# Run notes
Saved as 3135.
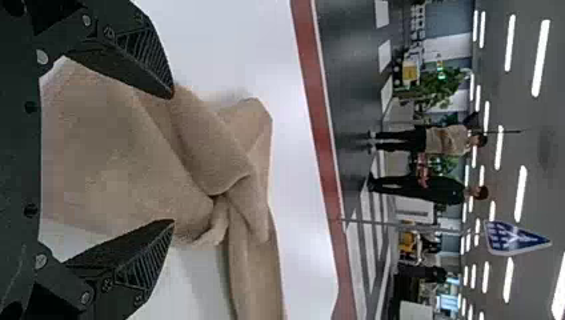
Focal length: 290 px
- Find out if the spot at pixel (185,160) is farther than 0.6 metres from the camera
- no
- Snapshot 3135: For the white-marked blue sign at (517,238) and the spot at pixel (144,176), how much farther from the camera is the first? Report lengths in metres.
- It's 2.5 metres farther away.
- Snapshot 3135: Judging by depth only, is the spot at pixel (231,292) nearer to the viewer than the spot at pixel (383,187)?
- yes
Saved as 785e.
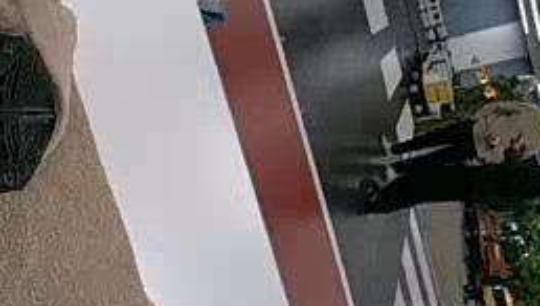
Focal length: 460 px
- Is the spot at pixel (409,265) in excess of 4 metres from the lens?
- yes
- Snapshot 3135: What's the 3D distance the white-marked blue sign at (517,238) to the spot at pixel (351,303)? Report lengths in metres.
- The distance is about 2.4 metres.
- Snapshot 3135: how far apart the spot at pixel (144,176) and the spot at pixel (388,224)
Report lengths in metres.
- 3.4 metres
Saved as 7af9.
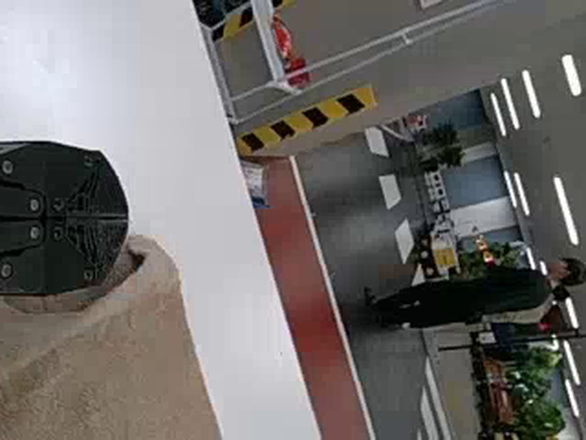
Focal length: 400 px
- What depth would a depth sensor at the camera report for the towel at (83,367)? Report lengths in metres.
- Approximately 0.2 metres.
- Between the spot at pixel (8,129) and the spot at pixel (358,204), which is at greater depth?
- The spot at pixel (358,204) is the farther one.
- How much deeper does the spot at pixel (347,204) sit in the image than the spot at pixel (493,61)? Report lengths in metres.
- That's about 2.4 metres.
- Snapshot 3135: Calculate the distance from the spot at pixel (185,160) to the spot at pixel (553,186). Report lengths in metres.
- approx 6.0 metres
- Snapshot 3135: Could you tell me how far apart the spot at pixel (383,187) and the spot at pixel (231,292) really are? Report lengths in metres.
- Estimated: 5.0 metres.
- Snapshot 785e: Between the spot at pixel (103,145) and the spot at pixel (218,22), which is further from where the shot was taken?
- It's the spot at pixel (218,22).
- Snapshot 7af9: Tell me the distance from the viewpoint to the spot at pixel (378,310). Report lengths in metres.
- 4.3 metres or so.
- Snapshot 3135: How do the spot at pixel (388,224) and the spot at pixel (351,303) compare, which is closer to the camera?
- The spot at pixel (388,224) is closest.
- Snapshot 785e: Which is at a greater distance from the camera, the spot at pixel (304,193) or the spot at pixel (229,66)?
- The spot at pixel (304,193) is the farther one.
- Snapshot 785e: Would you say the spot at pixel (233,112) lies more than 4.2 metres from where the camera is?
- no
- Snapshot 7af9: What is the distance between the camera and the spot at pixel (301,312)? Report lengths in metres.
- Estimated at 2.5 metres.
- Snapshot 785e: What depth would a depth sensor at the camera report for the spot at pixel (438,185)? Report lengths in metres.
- Depth: 4.8 metres.
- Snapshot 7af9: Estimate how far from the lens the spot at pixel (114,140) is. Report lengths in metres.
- About 0.3 metres.
